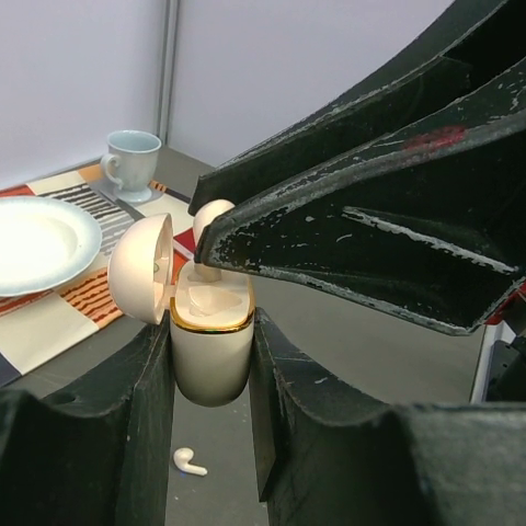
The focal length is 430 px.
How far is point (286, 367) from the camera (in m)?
0.09
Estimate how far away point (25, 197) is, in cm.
60.3
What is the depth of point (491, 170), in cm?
10.2
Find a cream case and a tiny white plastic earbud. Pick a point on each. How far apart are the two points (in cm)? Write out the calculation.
Cream case: pixel (209, 301), depth: about 11.4 cm
Tiny white plastic earbud: pixel (183, 455), depth: about 37.1 cm
Difference in the image plane: about 15.8 cm
Depth difference = 37.1 - 11.4 = 25.7 cm
Straight-line distance = sqrt(difference in the image plane^2 + depth difference^2) = sqrt(15.8^2 + 25.7^2) = 30.2 cm
